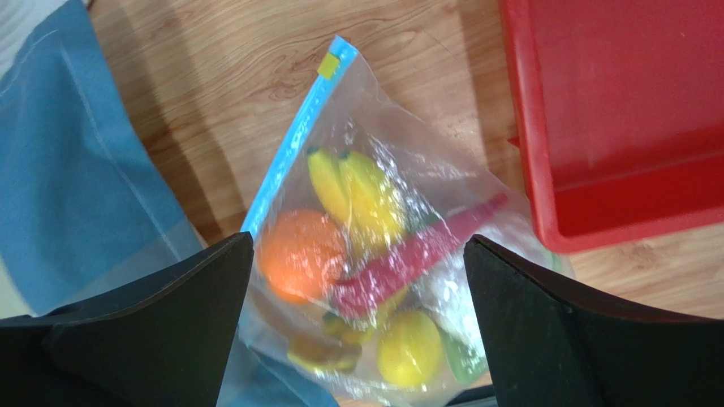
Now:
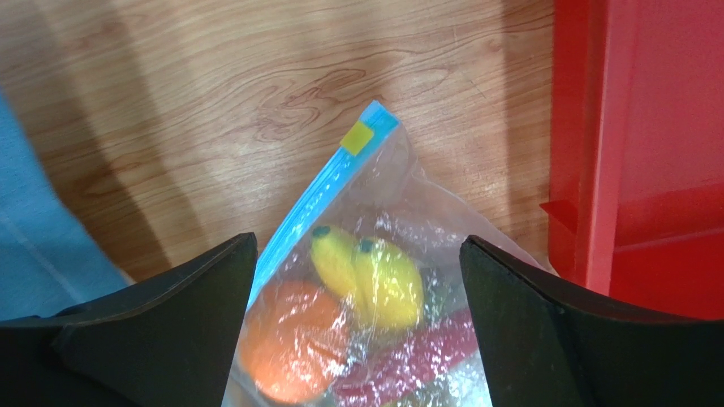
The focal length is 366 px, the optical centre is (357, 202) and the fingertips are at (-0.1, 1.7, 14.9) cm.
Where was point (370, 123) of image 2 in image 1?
[337, 54]
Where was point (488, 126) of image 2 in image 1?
[455, 75]
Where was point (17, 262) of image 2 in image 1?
[105, 170]
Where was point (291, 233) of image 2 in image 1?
[289, 152]
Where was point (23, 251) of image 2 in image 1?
[109, 164]
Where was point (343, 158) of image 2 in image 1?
[321, 84]
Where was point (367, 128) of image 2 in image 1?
[335, 58]
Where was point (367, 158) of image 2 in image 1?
[338, 82]
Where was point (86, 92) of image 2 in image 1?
[153, 71]
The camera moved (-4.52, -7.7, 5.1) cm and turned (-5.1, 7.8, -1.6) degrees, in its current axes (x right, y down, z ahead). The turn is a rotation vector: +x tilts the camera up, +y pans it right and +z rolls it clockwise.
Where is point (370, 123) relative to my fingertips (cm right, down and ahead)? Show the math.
In image 1: (337, 54)
Lens distortion: small
Without the rotation = (337, 54) rotated by (5.1, -7.8, 1.6) degrees = (289, 10)
Shift in y = 10 - 123 = -113 px
Pixels from centre = 10 - 202 = -192 px
Depth = (focal length * move down - pixels from centre * move ahead) / shift = (366 * (-7.7) - (-192) * 5.1) / (-113) = (-2818.2 - (-979.2)) / (-113) = -1839 / (-113) = 16.3 cm
Right of the camera = (x - centre x) * depth / focal length = (370 - 357) * 16.3 / 366 = 0.6 cm
Down from the camera = (y - centre y) * depth / focal length = (123 - 202) * 16.3 / 366 = -3.5 cm
From the fingertips = (right, down, depth) - fingertips = (0.6, -3.5, 16.3) - (-0.1, 1.7, 14.9) = (0.7, -5.2, 1.4) cm
Is that point where the fingertips would close? no
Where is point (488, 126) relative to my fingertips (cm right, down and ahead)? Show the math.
In image 1: (455, 75)
Lens distortion: small
Without the rotation = (455, 75) rotated by (5.1, -7.8, 1.6) degrees = (410, 44)
Shift in y = 44 - 126 = -82 px
Pixels from centre = 44 - 202 = -158 px
Depth = (focal length * move down - pixels from centre * move ahead) / shift = (366 * (-7.7) - (-158) * 5.1) / (-82) = (-2818.2 - (-805.8)) / (-82) = -2012.4 / (-82) = 24.5 cm
Right of the camera = (x - centre x) * depth / focal length = (488 - 357) * 24.5 / 366 = 8.8 cm
Down from the camera = (y - centre y) * depth / focal length = (126 - 202) * 24.5 / 366 = -5.1 cm
From the fingertips = (right, down, depth) - fingertips = (8.8, -5.1, 24.5) - (-0.1, 1.7, 14.9) = (8.9, -6.8, 9.6) cm
Is that point where the fingertips would close? no
